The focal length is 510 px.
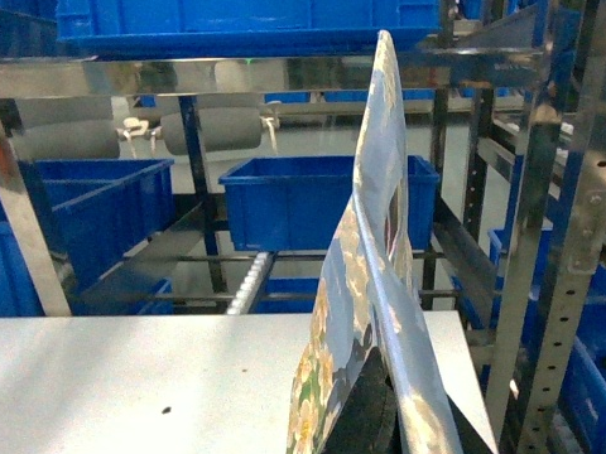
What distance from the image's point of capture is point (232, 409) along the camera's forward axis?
0.561 metres

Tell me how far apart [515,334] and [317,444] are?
64.5cm

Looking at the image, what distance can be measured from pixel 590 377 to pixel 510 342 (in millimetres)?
262

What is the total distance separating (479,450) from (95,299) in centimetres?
85.5

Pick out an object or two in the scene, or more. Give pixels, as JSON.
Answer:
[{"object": "flower gift bag", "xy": [369, 261]}]

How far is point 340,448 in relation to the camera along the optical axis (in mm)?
68

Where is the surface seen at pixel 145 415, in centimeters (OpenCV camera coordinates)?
(-17.4, 21.0, 56.6)

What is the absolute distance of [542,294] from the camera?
699mm

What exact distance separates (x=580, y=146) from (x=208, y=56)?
0.449 metres

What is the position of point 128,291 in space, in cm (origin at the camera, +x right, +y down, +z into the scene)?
(-32.6, 12.3, 97.0)

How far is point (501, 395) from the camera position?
2.465 feet

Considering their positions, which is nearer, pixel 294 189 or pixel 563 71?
pixel 563 71

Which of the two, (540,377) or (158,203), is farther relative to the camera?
(158,203)

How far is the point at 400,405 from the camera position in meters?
0.075

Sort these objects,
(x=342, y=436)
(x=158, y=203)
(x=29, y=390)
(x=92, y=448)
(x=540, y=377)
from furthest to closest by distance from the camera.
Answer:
1. (x=158, y=203)
2. (x=540, y=377)
3. (x=29, y=390)
4. (x=92, y=448)
5. (x=342, y=436)

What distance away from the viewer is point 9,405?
60.1 centimetres

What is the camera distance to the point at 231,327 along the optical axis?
0.693m

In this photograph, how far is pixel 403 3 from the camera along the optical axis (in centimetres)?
50.8
